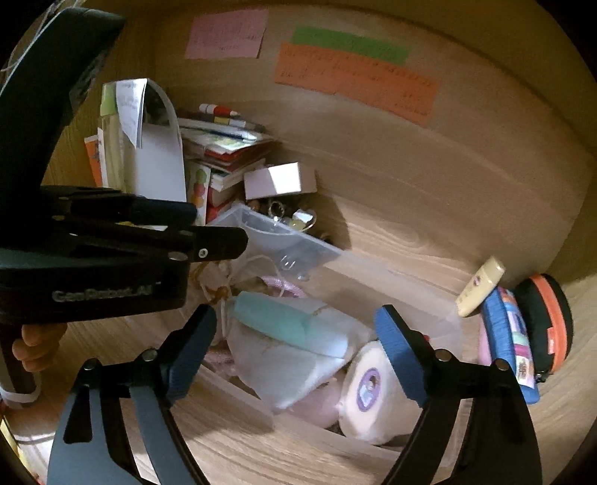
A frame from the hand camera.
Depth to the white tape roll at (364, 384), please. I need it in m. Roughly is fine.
It's 0.12 meters away.
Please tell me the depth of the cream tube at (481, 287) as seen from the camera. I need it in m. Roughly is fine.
Around 0.24 meters.
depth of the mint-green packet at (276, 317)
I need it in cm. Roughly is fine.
Approximately 13 centimeters.
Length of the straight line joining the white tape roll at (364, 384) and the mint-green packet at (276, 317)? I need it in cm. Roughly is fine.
About 7 centimeters, straight-line.
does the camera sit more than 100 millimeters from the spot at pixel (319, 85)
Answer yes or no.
Yes
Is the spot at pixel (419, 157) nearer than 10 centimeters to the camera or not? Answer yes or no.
No
